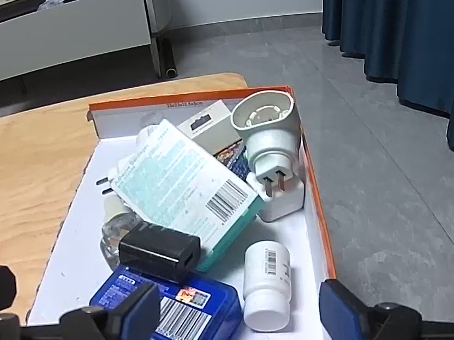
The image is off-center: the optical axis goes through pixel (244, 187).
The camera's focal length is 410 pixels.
Q: Please provide the camera-relative position of the white bottle as an (x, y, z) triple in centimeters, using the convention x forward, y right, z up.
A: (27.0, 1.9, -4.5)
